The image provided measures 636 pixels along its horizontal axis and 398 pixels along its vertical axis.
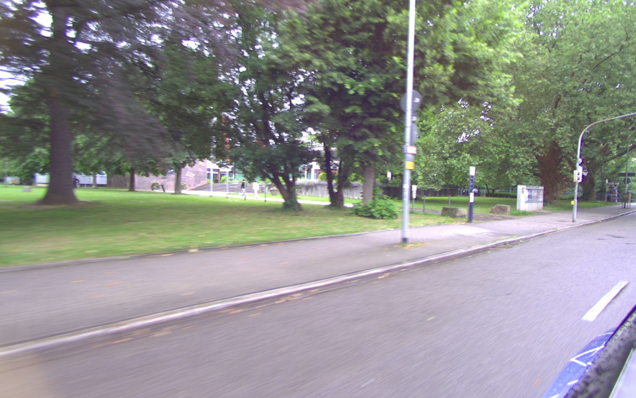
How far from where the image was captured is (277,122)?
15.1 metres

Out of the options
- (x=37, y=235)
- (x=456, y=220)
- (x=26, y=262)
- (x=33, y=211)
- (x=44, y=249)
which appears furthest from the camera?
(x=456, y=220)

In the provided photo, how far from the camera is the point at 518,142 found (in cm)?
2941

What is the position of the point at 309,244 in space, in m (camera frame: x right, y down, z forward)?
(-0.21, 1.12, 8.46)

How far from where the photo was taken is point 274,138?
1705cm

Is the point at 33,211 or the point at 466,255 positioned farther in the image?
the point at 33,211

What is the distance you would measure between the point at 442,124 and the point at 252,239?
24.3m

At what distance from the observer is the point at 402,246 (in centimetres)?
871

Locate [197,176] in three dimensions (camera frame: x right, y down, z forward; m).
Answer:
(-23.04, -4.17, 63.66)

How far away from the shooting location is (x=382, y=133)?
13745 mm

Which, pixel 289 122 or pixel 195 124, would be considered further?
pixel 195 124

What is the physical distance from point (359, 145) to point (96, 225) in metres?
9.33

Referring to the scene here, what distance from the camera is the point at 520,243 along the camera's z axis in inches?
423

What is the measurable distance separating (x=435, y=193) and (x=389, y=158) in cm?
3829

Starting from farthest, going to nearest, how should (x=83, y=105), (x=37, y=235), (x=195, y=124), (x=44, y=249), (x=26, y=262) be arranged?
(x=195, y=124) > (x=83, y=105) > (x=37, y=235) > (x=44, y=249) > (x=26, y=262)

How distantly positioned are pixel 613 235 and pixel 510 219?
5.72 m

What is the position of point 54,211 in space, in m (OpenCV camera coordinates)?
(-10.09, 0.46, 12.65)

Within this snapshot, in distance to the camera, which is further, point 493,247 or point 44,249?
point 493,247

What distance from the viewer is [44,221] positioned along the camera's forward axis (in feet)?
33.6

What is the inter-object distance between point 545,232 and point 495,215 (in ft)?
23.7

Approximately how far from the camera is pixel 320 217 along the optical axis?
13798mm

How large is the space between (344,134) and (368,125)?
1054mm

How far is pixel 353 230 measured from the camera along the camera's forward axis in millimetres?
10731
